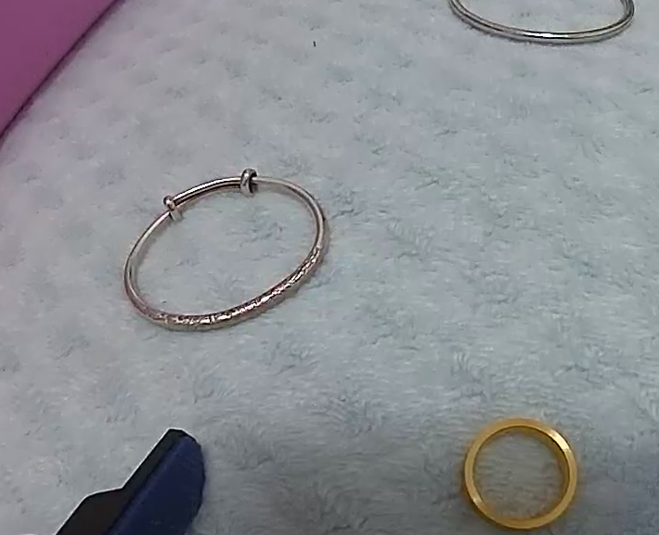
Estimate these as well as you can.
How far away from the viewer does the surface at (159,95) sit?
19.1 cm
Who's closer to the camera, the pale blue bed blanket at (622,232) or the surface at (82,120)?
the pale blue bed blanket at (622,232)
